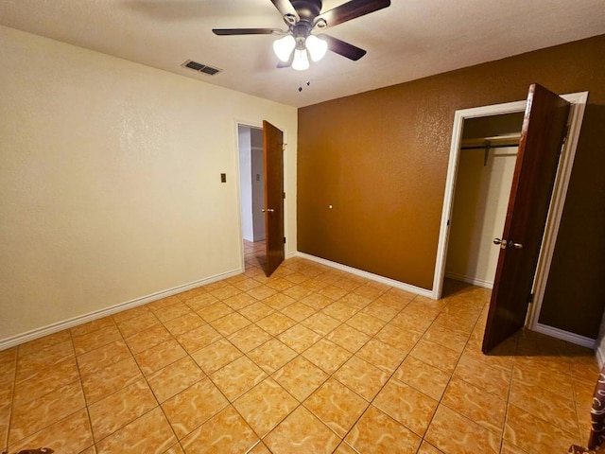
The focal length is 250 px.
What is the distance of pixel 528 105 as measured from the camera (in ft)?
5.43

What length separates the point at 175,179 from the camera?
281 cm

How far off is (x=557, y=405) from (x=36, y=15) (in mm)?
4287

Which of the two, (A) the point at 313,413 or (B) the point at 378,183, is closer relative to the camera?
(A) the point at 313,413

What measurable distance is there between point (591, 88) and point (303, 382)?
3102 mm

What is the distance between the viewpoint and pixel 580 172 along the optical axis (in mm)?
1999

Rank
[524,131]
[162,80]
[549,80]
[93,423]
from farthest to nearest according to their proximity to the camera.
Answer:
[162,80] > [549,80] > [524,131] > [93,423]

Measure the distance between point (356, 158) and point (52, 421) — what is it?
3.56 metres

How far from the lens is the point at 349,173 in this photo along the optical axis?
3451mm

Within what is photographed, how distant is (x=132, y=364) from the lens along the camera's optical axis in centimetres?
186

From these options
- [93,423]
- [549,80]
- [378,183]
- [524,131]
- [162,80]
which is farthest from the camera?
[378,183]

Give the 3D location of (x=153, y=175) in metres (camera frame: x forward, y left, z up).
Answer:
(2.64, 1.60, 0.55)

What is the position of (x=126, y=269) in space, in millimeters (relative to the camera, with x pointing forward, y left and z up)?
(2580, 1853, -442)

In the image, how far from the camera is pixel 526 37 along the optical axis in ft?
6.12

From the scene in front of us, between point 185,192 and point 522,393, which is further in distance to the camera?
point 185,192

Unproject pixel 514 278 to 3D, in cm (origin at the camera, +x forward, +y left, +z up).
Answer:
(203, -175, -43)

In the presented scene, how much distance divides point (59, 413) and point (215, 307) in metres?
1.33

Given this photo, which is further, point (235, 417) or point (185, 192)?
point (185, 192)

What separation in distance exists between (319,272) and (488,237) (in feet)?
7.52

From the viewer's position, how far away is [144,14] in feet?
5.49

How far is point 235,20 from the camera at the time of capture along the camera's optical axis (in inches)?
68.7

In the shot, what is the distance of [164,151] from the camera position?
2688 millimetres

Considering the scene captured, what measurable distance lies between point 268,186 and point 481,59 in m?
2.55
